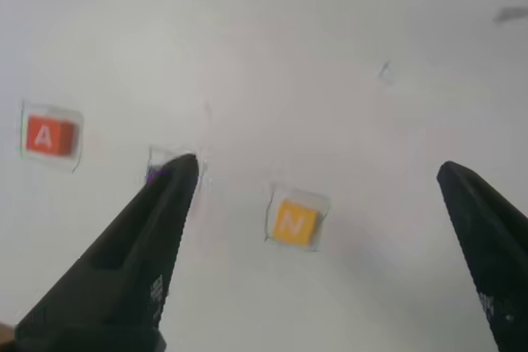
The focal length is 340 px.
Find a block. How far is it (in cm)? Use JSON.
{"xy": [50, 133], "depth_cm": 27.6}
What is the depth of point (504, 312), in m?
0.088
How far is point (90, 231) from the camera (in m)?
0.296
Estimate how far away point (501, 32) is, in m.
0.258
